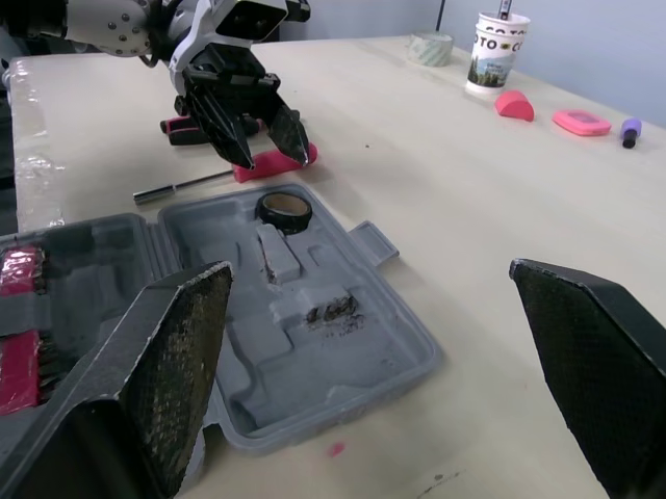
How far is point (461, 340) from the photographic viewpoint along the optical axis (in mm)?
245

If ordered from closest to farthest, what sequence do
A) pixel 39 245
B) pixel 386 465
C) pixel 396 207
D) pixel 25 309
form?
pixel 386 465 < pixel 25 309 < pixel 39 245 < pixel 396 207

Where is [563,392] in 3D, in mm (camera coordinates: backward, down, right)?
(-80, 29, 46)

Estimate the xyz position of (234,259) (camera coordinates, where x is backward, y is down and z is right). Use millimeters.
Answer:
(-285, 8, -66)

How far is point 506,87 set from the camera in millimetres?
619

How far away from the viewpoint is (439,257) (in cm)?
30.5

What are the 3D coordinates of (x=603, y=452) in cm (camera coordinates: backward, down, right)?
(-6.9, 3.5, 4.7)

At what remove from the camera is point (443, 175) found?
40.3cm

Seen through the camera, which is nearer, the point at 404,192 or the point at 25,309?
the point at 25,309

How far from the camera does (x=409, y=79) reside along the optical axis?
2.073 feet

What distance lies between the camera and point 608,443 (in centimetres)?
6.8

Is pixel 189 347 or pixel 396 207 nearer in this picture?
pixel 189 347

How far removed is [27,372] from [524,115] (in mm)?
567

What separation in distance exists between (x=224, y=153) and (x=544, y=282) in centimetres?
26.4

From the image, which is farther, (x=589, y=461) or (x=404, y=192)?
(x=404, y=192)

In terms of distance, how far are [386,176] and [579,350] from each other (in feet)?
1.09

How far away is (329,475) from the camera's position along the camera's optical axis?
184 millimetres

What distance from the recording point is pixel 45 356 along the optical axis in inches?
8.37

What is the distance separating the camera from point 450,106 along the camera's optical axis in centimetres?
55.0

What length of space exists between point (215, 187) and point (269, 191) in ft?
0.19

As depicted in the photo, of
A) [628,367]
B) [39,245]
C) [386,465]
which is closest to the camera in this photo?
[628,367]

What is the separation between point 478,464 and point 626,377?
0.15 metres

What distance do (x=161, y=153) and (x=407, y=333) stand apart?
1.010 ft
